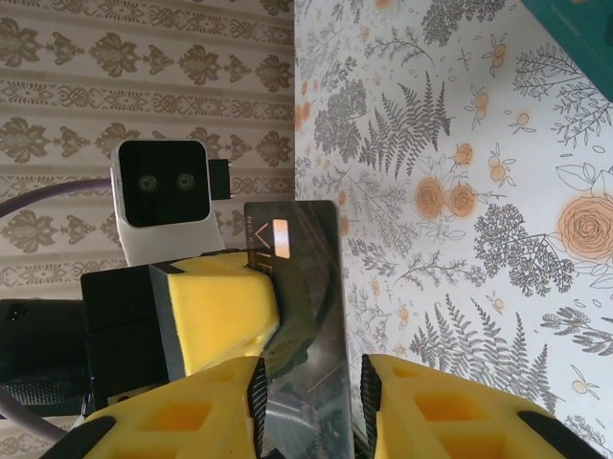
Question: What's the camera's distance to the dark card seen at <302, 287>?
A) 4.8 cm
B) 2.3 cm
C) 10.3 cm
D) 21.9 cm
Answer: C

Question: What's the camera's distance to point <103, 83>?
A) 14.2 cm
B) 29.3 cm
C) 124.2 cm
D) 60.3 cm
Answer: D

Question: What's the camera's distance to point <39, 160>?
A) 57.9 cm
B) 13.6 cm
C) 119.3 cm
D) 28.1 cm
Answer: A

